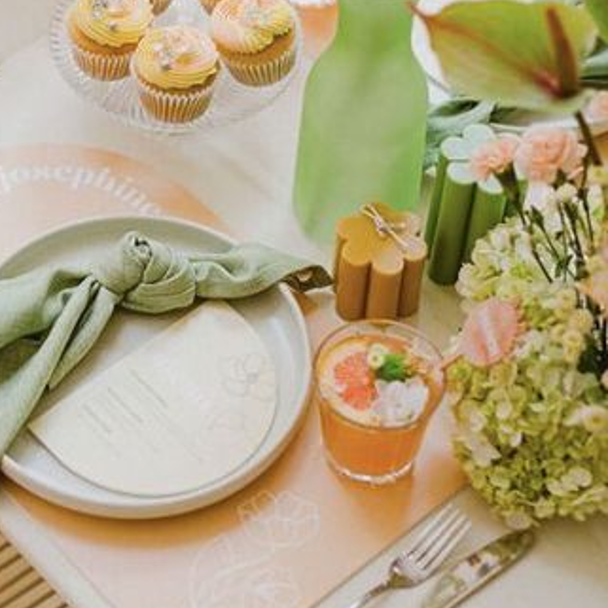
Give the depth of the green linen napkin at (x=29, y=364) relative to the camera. Roughly 1.80 meters
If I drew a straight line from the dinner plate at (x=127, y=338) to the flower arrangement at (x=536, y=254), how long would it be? Roughly 0.31 meters
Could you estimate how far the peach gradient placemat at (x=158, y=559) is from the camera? Roughly 1.72 meters
